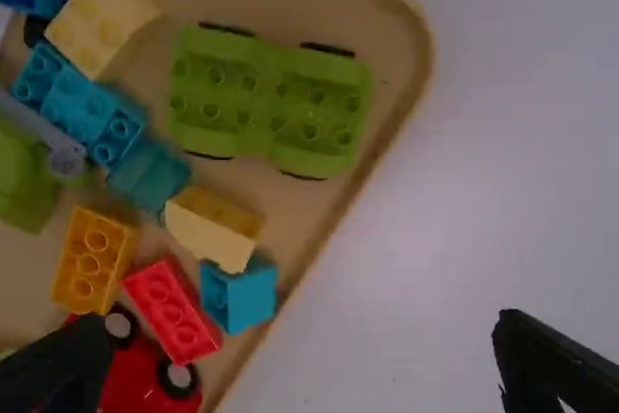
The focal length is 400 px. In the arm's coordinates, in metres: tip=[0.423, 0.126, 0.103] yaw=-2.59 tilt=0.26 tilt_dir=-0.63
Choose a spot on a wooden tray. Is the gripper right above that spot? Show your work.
Wooden tray: at (422, 35)
Going straight down, the gripper lands at: (325, 202)
Offset right in the picture ≈ 0.046 m
Offset up in the picture ≈ 0.084 m
Picture right, in the arm's axes = (cos(yaw), sin(yaw)) = (cos(-2.59), sin(-2.59)) = (-0.852, -0.524)
Picture up, in the arm's axes = (-sin(yaw), cos(yaw)) = (0.524, -0.852)
Move = offset right · picture right + offset up · picture up = 0.046 · (-0.852, -0.524) + 0.084 · (0.524, -0.852) = (0.005, -0.096) m
Goal = tip + move = (0.423, 0.126) + (0.005, -0.096) = (0.428, 0.030) m
Distance to move = √(0.005² + (-0.096)²) = 0.096 m
Lined up (within 0.02 m)? 0.096 ≥ 0.02, so no
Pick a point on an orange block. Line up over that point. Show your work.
Orange block: at (93, 261)
Going straight down, the gripper lands at: (325, 202)
Offset right in the picture ≈ -0.126 m
Offset up in the picture ≈ -0.031 m
Picture right, in the arm's axes = (cos(yaw), sin(yaw)) = (cos(-2.59), sin(-2.59)) = (-0.852, -0.524)
Picture up, in the arm's axes = (-sin(yaw), cos(yaw)) = (0.524, -0.852)
Move = offset right · picture right + offset up · picture up = -0.126 · (-0.852, -0.524) + (-0.031) · (0.524, -0.852) = (0.091, 0.092) m
Goal = tip + move = (0.423, 0.126) + (0.091, 0.092) = (0.514, 0.218) m
Distance to move = √(0.091² + 0.092²) = 0.129 m
Lined up before moving (within 0.02 m)? 0.129 ≥ 0.02, so no
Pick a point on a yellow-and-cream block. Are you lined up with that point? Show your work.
Yellow-and-cream block: at (215, 226)
Going straight down, the gripper lands at: (325, 202)
Offset right in the picture ≈ -0.051 m
Offset up in the picture ≈ -0.005 m
Picture right, in the arm's axes = (cos(yaw), sin(yaw)) = (cos(-2.59), sin(-2.59)) = (-0.852, -0.524)
Picture up, in the arm's axes = (-sin(yaw), cos(yaw)) = (0.524, -0.852)
Move = offset right · picture right + offset up · picture up = -0.051 · (-0.852, -0.524) + (-0.005) · (0.524, -0.852) = (0.041, 0.031) m
Goal = tip + move = (0.423, 0.126) + (0.041, 0.031) = (0.464, 0.157) m
Distance to move = √(0.041² + 0.031²) = 0.051 m
Lined up (within 0.02 m)? 0.051 ≥ 0.02, so no
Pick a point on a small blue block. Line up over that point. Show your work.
Small blue block: at (239, 295)
Going straight down, the gripper lands at: (325, 202)
Offset right in the picture ≈ -0.043 m
Offset up in the picture ≈ -0.044 m
Picture right, in the arm's axes = (cos(yaw), sin(yaw)) = (cos(-2.59), sin(-2.59)) = (-0.852, -0.524)
Picture up, in the arm's axes = (-sin(yaw), cos(yaw)) = (0.524, -0.852)
Move = offset right · picture right + offset up · picture up = -0.043 · (-0.852, -0.524) + (-0.044) · (0.524, -0.852) = (0.014, 0.060) m
Goal = tip + move = (0.423, 0.126) + (0.014, 0.060) = (0.437, 0.186) m
Distance to move = √(0.014² + 0.060²) = 0.062 m
Lined up before moving (within 0.02 m)? 0.062 ≥ 0.02, so no
